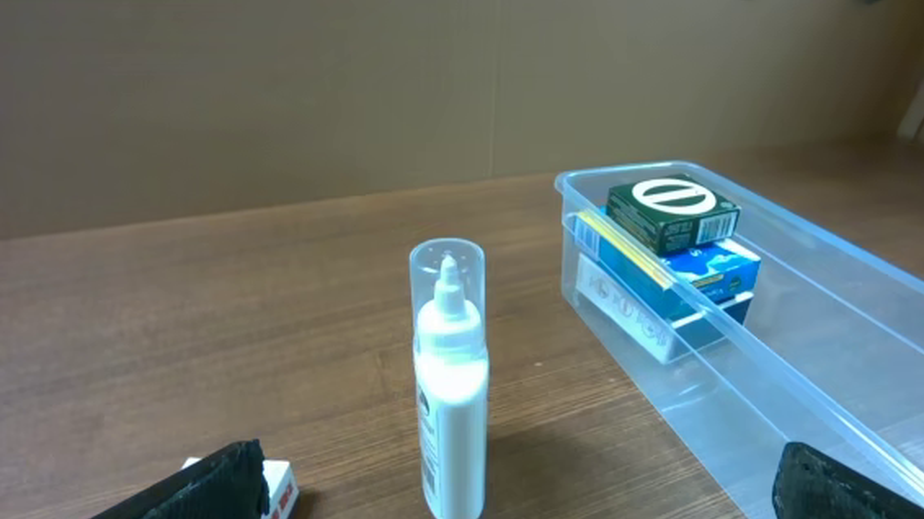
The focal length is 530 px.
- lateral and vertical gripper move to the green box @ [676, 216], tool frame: 9.8 cm to the right and 3.9 cm down.
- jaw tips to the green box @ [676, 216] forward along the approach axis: 25.1 cm.
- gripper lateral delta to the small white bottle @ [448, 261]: 2.8 cm to the left.
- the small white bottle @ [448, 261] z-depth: 20.3 cm.
